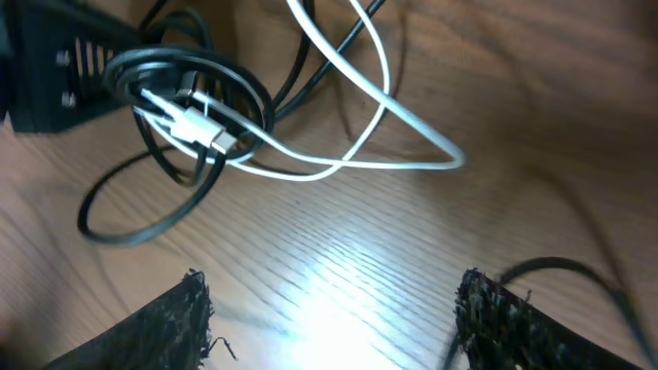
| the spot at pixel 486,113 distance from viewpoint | 16.8 cm |
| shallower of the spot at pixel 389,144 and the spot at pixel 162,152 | The spot at pixel 389,144 |
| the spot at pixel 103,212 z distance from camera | 27.6 cm |
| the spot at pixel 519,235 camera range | 16.3 cm |
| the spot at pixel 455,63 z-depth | 17.4 cm |
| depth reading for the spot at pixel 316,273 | 20.4 cm |
